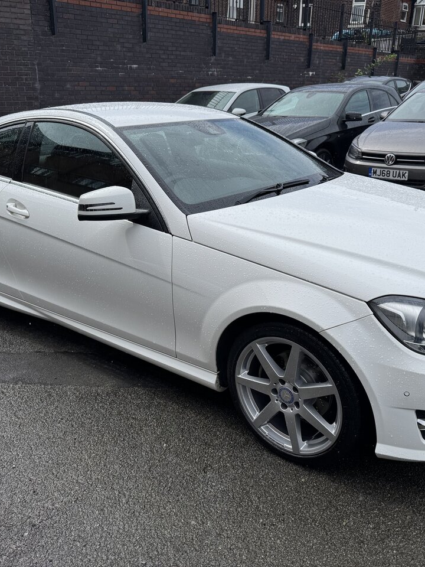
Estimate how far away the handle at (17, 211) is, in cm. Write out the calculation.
Endpoints: (5, 206), (29, 215)
Physical size ≈ 13.8 cm
Size in pixels = √((29 − 5)² + (215 − 206)²) = 26 px
Focal length ≈ 520 px
Depth = focal length × physical size / size in pixels = 520 × 13.8 / 26 = 276.0 cm
